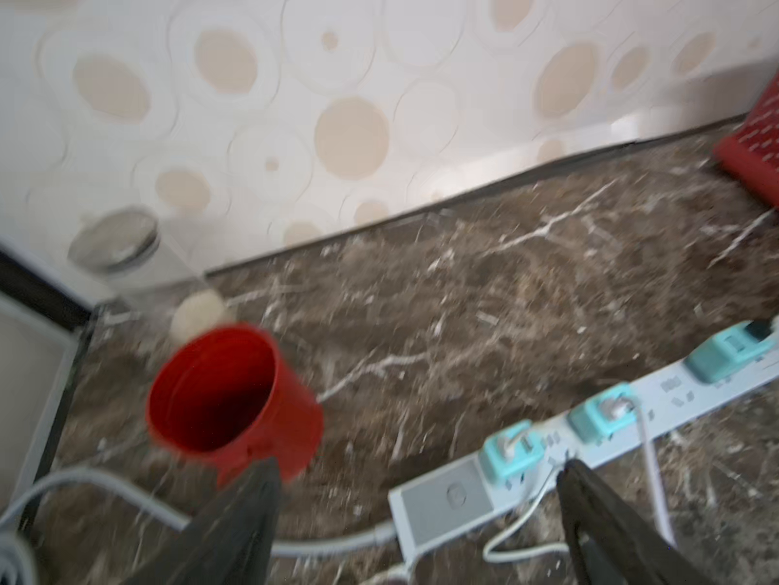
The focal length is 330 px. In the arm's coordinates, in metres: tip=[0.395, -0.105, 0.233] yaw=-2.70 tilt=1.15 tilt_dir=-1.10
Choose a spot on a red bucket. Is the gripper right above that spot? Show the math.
Red bucket: at (232, 411)
Where the gripper would land: (435, 536)
Offset right in the picture: about -0.188 m
Offset up in the picture: about 0.092 m
Picture right, in the arm's axes = (cos(yaw), sin(yaw)) = (cos(-2.70), sin(-2.70)) = (-0.904, -0.427)
Picture up, in the arm's axes = (-sin(yaw), cos(yaw)) = (0.427, -0.904)
Move = offset right * picture right + offset up * picture up = -0.188 * (-0.904, -0.427) + 0.092 * (0.427, -0.904) = (0.209, -0.003) m
Goal = tip + move = (0.395, -0.105) + (0.209, -0.003) = (0.604, -0.108) m
Length of the move = sqrt(0.209^2 + (-0.003)^2) = 0.209 m
Lined up (within 0.02 m)? 0.209 >= 0.02, so no
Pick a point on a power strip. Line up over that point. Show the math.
Power strip: at (450, 500)
Where the gripper would land: (435, 536)
Offset right in the picture: about 0.013 m
Offset up in the picture: about 0.020 m
Picture right, in the arm's axes = (cos(yaw), sin(yaw)) = (cos(-2.70), sin(-2.70)) = (-0.904, -0.427)
Picture up, in the arm's axes = (-sin(yaw), cos(yaw)) = (0.427, -0.904)
Move = offset right * picture right + offset up * picture up = 0.013 * (-0.904, -0.427) + 0.020 * (0.427, -0.904) = (-0.003, -0.024) m
Goal = tip + move = (0.395, -0.105) + (-0.003, -0.024) = (0.392, -0.129) m
Length of the move = sqrt((-0.003)^2 + (-0.024)^2) = 0.024 m
Lined up to begin with (within 0.02 m)? 0.024 >= 0.02, so no
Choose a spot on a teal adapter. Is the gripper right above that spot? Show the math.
Teal adapter: at (732, 348)
Where the gripper would land: (435, 536)
Offset right in the picture: about 0.246 m
Offset up in the picture: about 0.111 m
Picture right, in the arm's axes = (cos(yaw), sin(yaw)) = (cos(-2.70), sin(-2.70)) = (-0.904, -0.427)
Picture up, in the arm's axes = (-sin(yaw), cos(yaw)) = (0.427, -0.904)
Move = offset right * picture right + offset up * picture up = 0.246 * (-0.904, -0.427) + 0.111 * (0.427, -0.904) = (-0.175, -0.205) m
Goal = tip + move = (0.395, -0.105) + (-0.175, -0.205) = (0.220, -0.310) m
Length of the move = sqrt((-0.175)^2 + (-0.205)^2) = 0.270 m
Lined up (within 0.02 m)? 0.270 >= 0.02, so no
